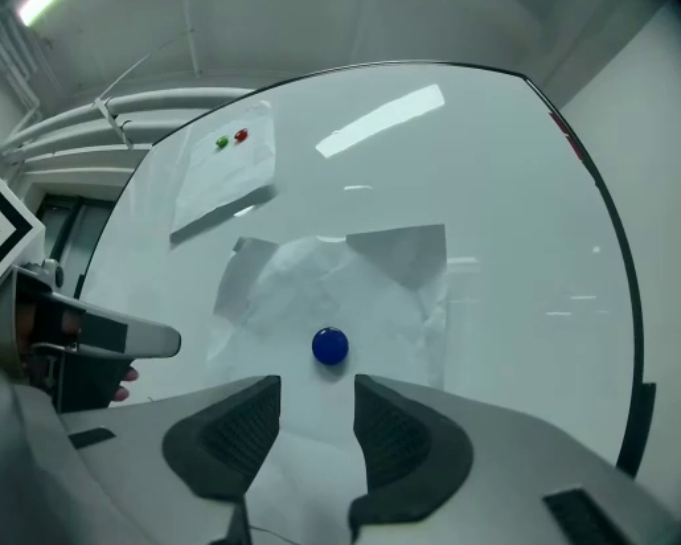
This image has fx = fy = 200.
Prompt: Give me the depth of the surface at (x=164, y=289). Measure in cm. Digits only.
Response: 22.2

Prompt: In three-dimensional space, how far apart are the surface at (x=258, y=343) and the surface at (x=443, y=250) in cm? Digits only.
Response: 18.5

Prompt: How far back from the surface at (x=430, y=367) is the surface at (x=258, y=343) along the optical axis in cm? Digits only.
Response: 3.1

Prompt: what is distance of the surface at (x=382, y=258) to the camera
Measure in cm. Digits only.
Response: 17.4

